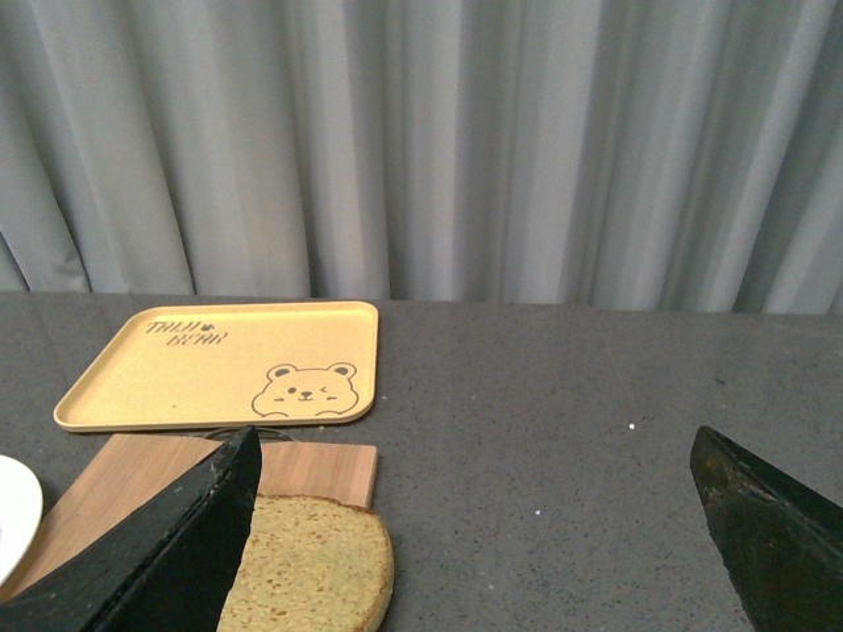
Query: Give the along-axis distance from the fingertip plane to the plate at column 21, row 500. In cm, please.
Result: 19.7 cm
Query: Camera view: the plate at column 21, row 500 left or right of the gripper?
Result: left
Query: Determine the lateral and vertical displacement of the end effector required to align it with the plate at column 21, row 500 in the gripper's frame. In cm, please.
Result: 31.3 cm left, then 24.6 cm down
